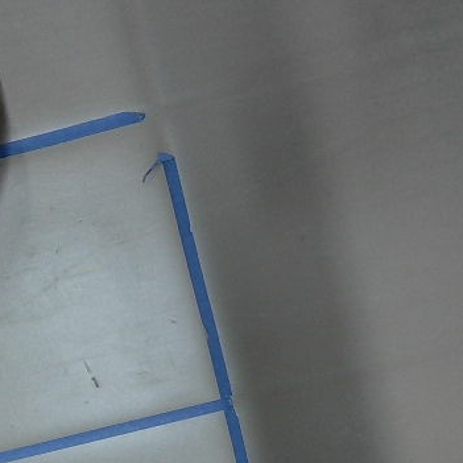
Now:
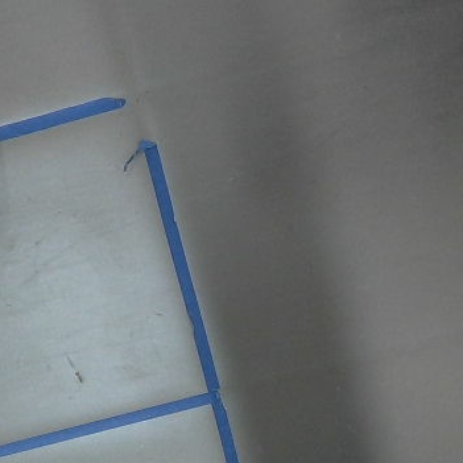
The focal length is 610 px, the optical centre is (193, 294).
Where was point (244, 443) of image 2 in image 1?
[256, 450]
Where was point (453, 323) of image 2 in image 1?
[462, 334]
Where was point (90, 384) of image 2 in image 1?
[106, 389]
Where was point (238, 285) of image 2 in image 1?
[251, 294]
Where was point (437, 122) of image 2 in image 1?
[446, 137]
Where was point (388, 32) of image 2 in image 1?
[399, 51]
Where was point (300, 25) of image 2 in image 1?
[314, 44]
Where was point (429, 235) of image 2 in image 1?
[438, 247]
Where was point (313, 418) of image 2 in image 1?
[323, 426]
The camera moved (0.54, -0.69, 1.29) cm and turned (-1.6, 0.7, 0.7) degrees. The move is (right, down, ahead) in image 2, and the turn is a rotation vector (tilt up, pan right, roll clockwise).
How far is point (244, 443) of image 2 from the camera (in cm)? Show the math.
Match in image 1: (256, 450)
Lens distortion: small
Without the rotation = (256, 450) rotated by (1.6, -0.7, -0.7) degrees = (250, 431)
Disparity in y = 431 - 443 = -12 px
Pixels from centre = 431 - 294 = 137 px
Depth = (focal length * move down - pixels from centre * move ahead) / disparity = (610 * (-0.69) - 137 * 1.29) / (-12) = (-420.9 - 176.73) / (-12) = -597.63 / (-12) = 49.8 cm
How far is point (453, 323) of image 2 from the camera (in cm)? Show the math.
Match in image 1: (462, 334)
Lens distortion: small
Without the rotation = (462, 334) rotated by (1.6, -0.7, -0.7) degrees = (453, 314)
Disparity in y = 314 - 323 = -9 px, too small to triangulate
Estimated depth ~ 47.7 cm
